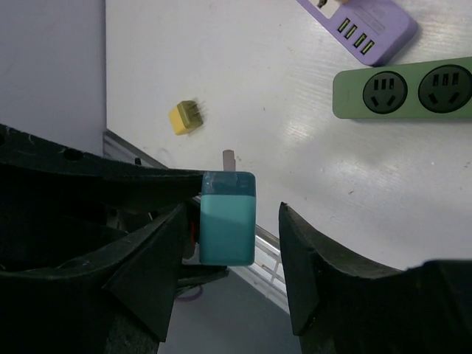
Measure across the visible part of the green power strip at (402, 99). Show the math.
Physical size: about 4.4 cm
Endpoints: (402, 65), (402, 118)
Size in pixels = 118 - 65 = 53 px
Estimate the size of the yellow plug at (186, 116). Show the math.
Physical size: about 5.0 cm
Endpoints: (170, 122), (199, 112)
Size in pixels = sqrt((199 - 170)^2 + (122 - 112)^2) = 31 px
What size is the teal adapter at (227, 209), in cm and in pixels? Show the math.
Physical size: about 4.3 cm
Endpoints: (227, 172), (227, 265)
Size in pixels = 265 - 172 = 93 px
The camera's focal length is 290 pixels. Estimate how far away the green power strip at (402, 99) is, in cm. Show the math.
Distance = focal length * physical size / size in pixels = 290 * 4.4 / 53 = 24.1 cm
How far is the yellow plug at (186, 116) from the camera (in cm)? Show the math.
Distance = focal length * physical size / size in pixels = 290 * 5.0 / 31 = 46.8 cm
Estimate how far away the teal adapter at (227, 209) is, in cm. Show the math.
Distance = focal length * physical size / size in pixels = 290 * 4.3 / 93 = 13.4 cm
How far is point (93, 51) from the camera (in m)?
0.581
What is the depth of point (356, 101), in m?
0.272
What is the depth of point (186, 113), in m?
0.439
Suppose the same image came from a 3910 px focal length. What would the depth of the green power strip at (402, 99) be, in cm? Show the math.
Distance = focal length * physical size / size in pixels = 3910 * 4.4 / 53 = 324.6 cm
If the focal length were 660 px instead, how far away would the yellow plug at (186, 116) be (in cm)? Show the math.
Distance = focal length * physical size / size in pixels = 660 * 5.0 / 31 = 106.5 cm
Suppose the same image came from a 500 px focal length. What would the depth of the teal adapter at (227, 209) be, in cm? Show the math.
Distance = focal length * physical size / size in pixels = 500 * 4.3 / 93 = 23.1 cm
